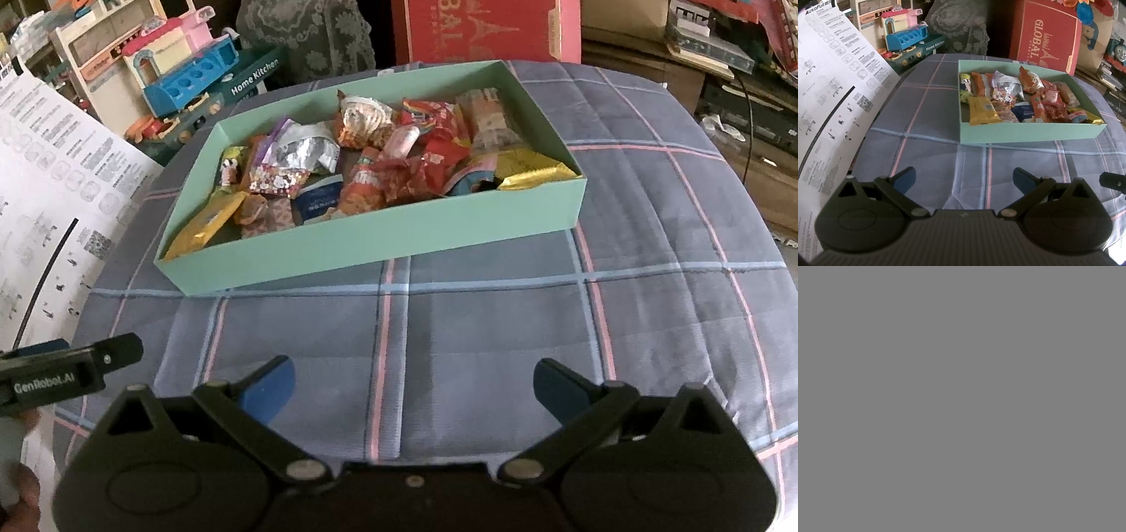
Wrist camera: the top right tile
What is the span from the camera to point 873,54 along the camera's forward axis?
0.461 m

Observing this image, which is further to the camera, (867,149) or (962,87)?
(962,87)

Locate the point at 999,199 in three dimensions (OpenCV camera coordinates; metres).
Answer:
(0.057, 0.109, 0.220)

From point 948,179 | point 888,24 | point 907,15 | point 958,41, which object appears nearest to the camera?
point 948,179

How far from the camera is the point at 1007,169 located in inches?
10.00

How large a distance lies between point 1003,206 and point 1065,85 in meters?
0.417

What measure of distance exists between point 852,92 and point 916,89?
203mm

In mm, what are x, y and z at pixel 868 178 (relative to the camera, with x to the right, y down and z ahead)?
(-169, 86, 225)

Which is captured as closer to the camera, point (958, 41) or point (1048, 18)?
point (1048, 18)

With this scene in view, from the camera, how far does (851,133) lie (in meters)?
0.324

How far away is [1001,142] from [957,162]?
9.5 cm

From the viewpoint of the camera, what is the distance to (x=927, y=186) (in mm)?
228

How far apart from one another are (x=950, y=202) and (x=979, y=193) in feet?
0.156

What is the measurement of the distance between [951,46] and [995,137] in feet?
3.130

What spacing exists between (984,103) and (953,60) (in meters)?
0.315

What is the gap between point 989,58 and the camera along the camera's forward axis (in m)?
0.536

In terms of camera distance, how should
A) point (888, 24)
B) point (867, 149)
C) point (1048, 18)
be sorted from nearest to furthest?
point (867, 149) < point (1048, 18) < point (888, 24)

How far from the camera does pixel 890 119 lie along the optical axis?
0.318 metres

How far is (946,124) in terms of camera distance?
31.4 cm

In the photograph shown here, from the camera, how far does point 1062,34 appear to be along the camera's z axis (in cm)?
48.5

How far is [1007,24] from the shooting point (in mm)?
692

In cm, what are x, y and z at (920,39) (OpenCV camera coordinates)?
(-26.1, -55.6, 78.1)

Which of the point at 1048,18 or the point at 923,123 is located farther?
the point at 1048,18
